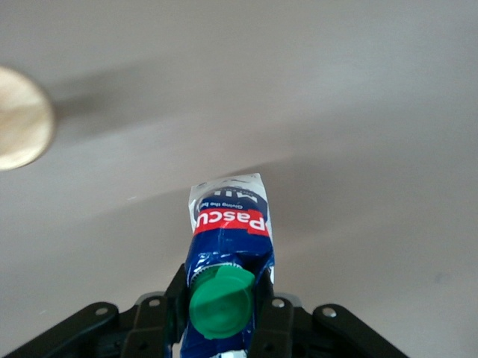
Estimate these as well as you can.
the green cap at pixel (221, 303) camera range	12.7 centimeters
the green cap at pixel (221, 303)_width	2.7 centimeters
